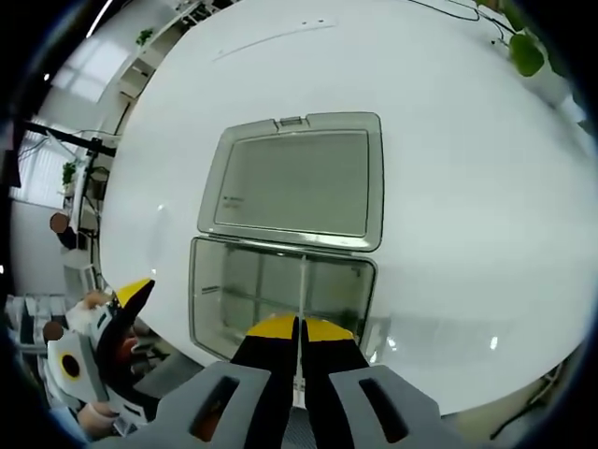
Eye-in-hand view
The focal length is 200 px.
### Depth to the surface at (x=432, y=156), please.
Approx. 14.8 centimeters.

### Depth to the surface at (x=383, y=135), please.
Approx. 16.6 centimeters.

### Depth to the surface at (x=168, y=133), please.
Approx. 29.0 centimeters.

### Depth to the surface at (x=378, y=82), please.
Approx. 17.0 centimeters.

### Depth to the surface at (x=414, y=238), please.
Approx. 15.0 centimeters.

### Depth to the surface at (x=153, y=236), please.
Approx. 26.6 centimeters.

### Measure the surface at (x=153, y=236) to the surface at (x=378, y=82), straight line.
Approx. 39.4 centimeters.

